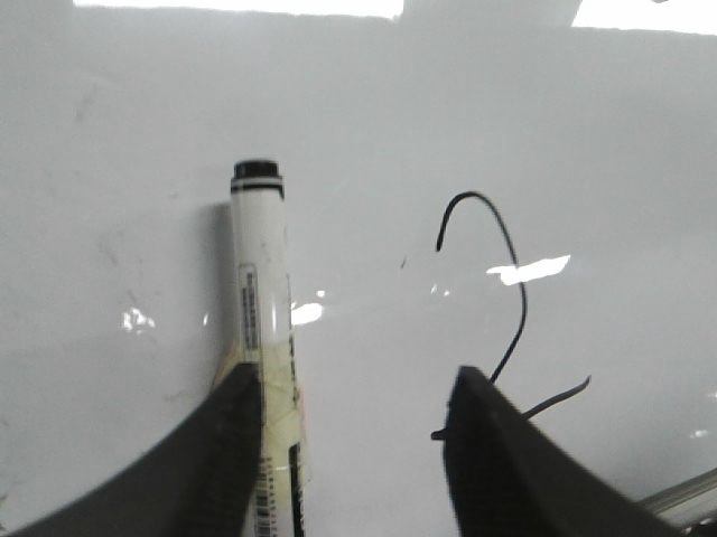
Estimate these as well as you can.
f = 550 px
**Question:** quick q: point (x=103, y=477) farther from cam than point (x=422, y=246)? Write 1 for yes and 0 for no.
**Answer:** 0

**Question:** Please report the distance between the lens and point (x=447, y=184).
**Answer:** Looks like 0.196 m.

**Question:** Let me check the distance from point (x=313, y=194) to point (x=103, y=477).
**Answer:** Best guess: 0.097 m.

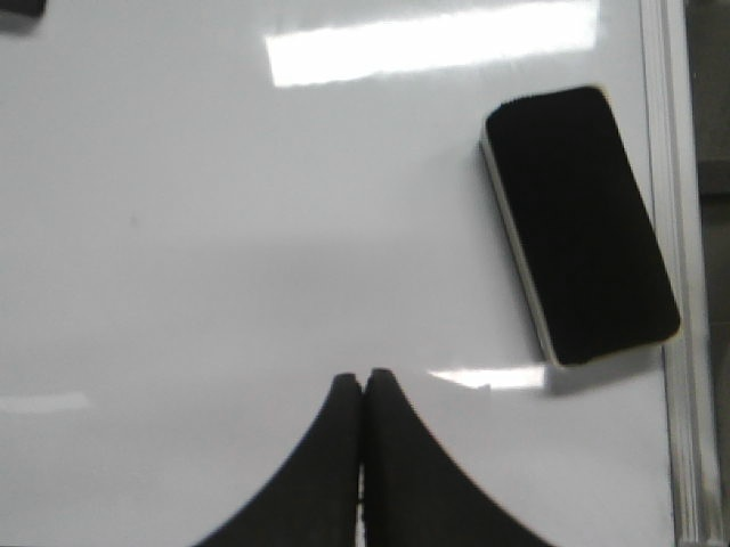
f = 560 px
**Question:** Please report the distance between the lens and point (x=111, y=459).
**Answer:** Looks like 0.259 m.

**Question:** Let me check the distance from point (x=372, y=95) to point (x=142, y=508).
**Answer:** Best guess: 0.222 m.

